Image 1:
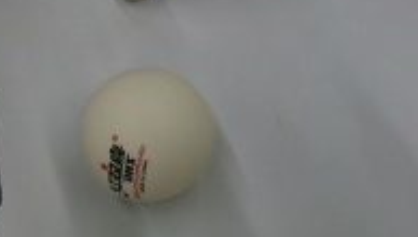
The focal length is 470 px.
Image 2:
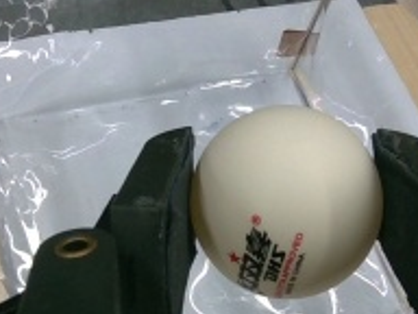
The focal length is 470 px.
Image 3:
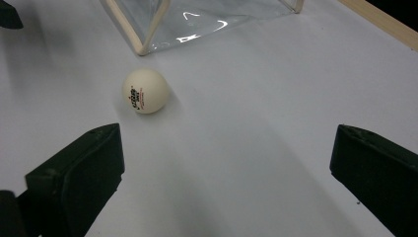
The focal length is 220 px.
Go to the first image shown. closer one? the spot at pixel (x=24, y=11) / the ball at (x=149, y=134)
The ball at (x=149, y=134)
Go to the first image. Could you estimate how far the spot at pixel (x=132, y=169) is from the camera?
Around 12.4 centimeters
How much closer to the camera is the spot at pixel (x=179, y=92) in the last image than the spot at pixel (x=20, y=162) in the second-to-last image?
9.9 centimeters
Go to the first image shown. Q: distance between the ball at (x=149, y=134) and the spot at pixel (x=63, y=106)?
Around 5.5 centimeters
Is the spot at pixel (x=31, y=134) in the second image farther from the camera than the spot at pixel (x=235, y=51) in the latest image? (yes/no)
Yes
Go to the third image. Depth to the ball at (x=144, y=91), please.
Around 17.2 centimeters
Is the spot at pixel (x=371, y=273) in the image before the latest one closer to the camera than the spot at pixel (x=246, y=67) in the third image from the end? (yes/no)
No
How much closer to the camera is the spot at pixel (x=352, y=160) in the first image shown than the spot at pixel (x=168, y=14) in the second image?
22.3 centimeters
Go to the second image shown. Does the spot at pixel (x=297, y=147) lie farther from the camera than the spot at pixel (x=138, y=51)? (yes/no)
No
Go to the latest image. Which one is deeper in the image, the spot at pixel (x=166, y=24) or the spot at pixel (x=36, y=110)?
The spot at pixel (x=166, y=24)
